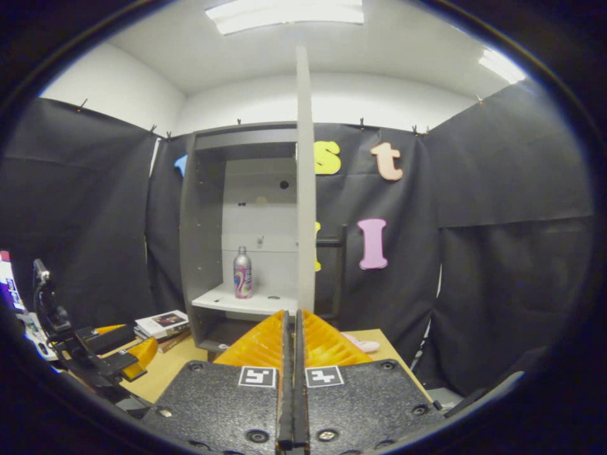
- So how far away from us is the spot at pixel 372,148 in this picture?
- From where the picture was taken, the spot at pixel 372,148 is about 104.7 centimetres away.
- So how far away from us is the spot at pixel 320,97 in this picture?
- From where the picture was taken, the spot at pixel 320,97 is about 114.2 centimetres away.
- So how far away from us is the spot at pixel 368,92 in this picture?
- From where the picture was taken, the spot at pixel 368,92 is about 112.7 centimetres away.
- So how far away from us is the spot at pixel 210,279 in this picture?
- From where the picture was taken, the spot at pixel 210,279 is about 65.6 centimetres away.
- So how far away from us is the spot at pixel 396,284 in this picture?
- From where the picture was taken, the spot at pixel 396,284 is about 99.4 centimetres away.
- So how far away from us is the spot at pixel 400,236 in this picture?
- From where the picture was taken, the spot at pixel 400,236 is about 101.3 centimetres away.
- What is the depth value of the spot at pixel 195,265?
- In this image, the depth of the spot at pixel 195,265 is roughly 56.7 centimetres.
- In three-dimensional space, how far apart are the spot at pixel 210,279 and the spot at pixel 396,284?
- The segment joining the spot at pixel 210,279 and the spot at pixel 396,284 has a length of 92.4 centimetres.
